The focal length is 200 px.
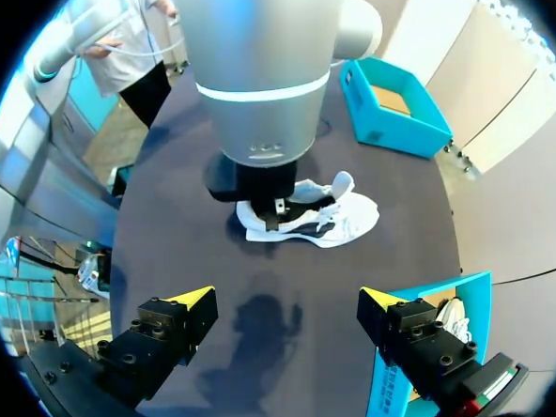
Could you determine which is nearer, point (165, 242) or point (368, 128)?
point (165, 242)

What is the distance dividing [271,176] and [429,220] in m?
0.499

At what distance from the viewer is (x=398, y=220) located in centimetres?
43.5

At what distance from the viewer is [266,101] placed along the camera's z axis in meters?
0.102

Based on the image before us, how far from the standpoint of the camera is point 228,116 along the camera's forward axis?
116 millimetres

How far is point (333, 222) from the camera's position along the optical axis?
1.155ft

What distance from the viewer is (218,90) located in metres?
0.098

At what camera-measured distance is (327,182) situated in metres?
0.460

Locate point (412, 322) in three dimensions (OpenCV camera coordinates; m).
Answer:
(0.058, 0.049, 0.061)

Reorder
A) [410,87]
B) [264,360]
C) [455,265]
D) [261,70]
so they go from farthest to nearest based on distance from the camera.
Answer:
[410,87] → [455,265] → [264,360] → [261,70]

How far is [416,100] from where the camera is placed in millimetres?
547

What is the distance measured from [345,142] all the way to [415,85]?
466 millimetres

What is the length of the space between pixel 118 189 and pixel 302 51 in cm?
120.5

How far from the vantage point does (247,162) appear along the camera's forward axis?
0.160m

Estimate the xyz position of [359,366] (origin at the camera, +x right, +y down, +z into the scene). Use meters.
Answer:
(0.175, 0.346, 0.304)

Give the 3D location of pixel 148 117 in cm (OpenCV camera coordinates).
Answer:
(-74.0, -52.4, 86.8)

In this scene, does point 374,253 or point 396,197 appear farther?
point 396,197

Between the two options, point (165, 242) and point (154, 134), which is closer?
point (165, 242)

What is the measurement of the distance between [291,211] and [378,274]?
0.244 m

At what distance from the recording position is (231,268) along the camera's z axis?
37.8 cm

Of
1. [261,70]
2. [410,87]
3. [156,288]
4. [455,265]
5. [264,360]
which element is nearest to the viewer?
[261,70]

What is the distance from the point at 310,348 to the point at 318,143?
0.494 meters

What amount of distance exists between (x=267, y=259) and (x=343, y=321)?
208 mm
